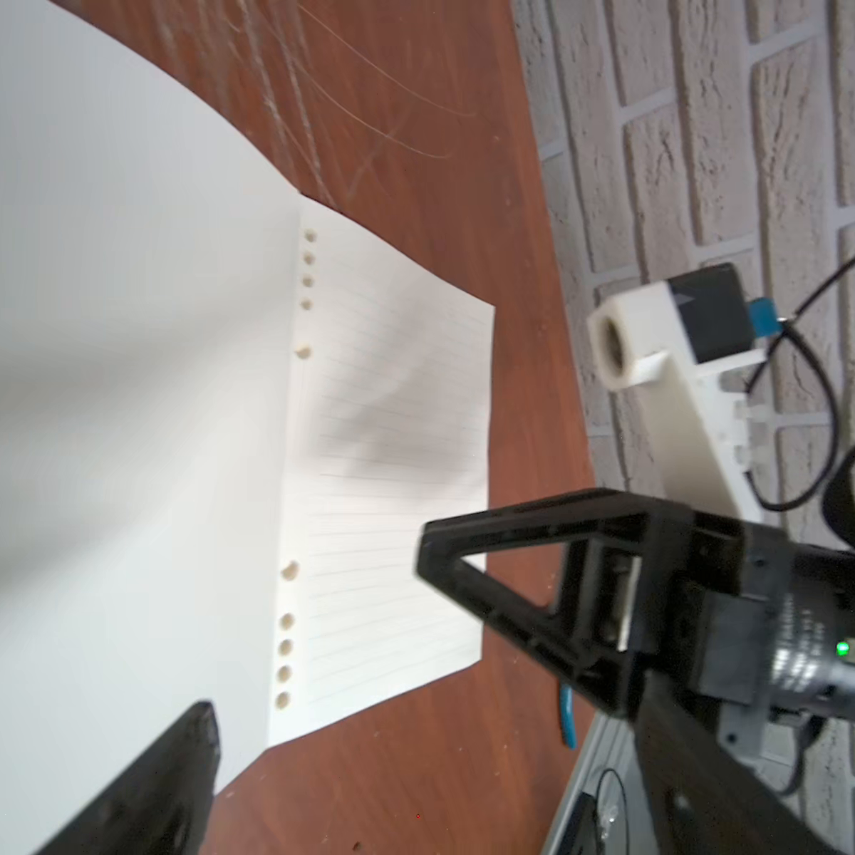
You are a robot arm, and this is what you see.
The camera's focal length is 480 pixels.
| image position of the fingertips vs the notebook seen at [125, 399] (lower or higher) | lower |
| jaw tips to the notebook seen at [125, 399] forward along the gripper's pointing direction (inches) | 3 |
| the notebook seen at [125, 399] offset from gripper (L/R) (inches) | left: 4 |
